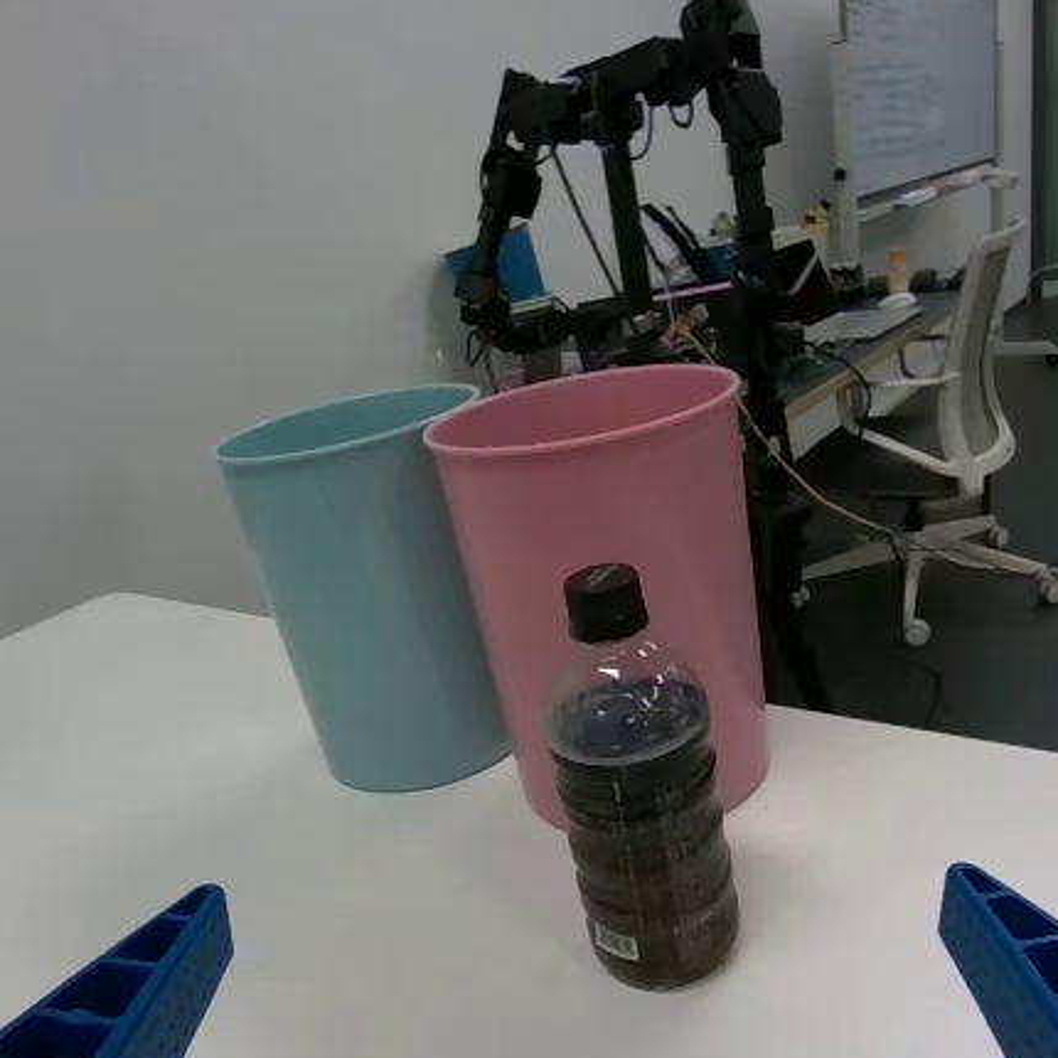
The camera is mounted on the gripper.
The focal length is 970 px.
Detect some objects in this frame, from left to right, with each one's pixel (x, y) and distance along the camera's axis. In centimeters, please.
- light blue bin: [340, 505]; 52.5 cm
- pink bin: [542, 483]; 43.7 cm
- plastic bottle: [633, 756]; 37.3 cm

